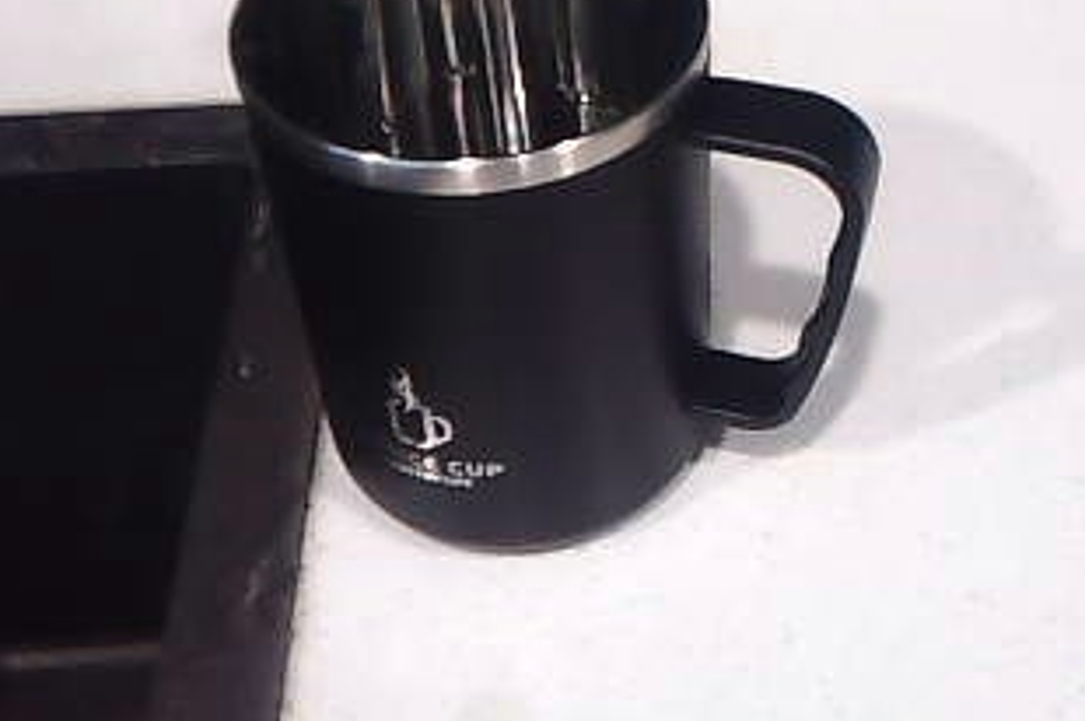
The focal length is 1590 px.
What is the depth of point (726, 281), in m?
0.385
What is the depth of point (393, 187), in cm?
25.4
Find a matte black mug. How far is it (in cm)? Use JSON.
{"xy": [491, 113], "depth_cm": 33.3}
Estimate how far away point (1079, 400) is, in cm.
35.5
